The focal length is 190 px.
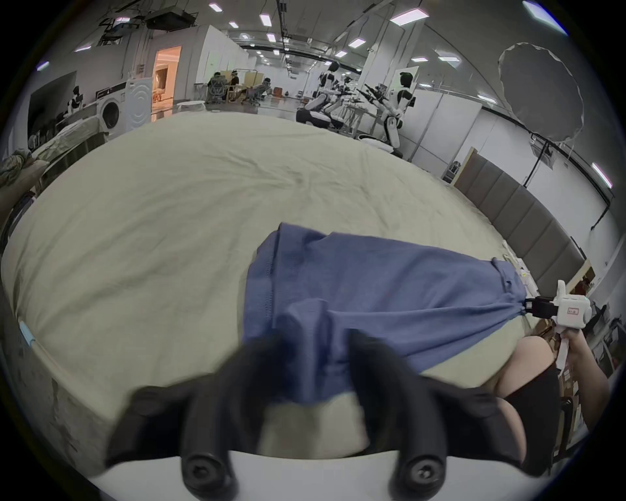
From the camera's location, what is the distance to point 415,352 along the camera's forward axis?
5.35 inches

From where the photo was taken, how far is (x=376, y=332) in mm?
135

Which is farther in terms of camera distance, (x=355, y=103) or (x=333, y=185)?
(x=355, y=103)

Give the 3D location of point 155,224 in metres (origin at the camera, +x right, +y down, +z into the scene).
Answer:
(-0.170, -0.028, 0.151)

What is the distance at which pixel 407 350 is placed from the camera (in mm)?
133

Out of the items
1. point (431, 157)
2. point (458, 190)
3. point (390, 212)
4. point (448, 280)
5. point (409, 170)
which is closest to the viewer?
point (448, 280)

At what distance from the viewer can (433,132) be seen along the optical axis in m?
2.430

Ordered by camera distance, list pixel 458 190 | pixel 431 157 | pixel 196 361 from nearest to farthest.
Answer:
pixel 196 361
pixel 458 190
pixel 431 157

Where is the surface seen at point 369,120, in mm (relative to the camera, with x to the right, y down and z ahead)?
(1583, -3700, 4228)

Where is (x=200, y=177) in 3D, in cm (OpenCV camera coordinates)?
(-16.8, -11.0, 23.1)

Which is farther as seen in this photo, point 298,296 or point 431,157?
point 431,157

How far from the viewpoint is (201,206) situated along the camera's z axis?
0.623 ft

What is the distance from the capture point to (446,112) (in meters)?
2.030

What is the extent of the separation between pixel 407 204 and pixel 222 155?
405 mm

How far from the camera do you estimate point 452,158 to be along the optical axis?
2.098 meters

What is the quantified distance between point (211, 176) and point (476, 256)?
57.8 centimetres

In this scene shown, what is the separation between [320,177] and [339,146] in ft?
1.263

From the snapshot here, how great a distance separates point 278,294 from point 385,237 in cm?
17.5

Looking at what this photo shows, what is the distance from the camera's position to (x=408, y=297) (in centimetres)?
17.3

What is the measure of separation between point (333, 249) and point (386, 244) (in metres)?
0.077

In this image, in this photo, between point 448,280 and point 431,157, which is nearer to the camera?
point 448,280

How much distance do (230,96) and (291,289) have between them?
7642mm

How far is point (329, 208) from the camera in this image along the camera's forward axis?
10.17 inches
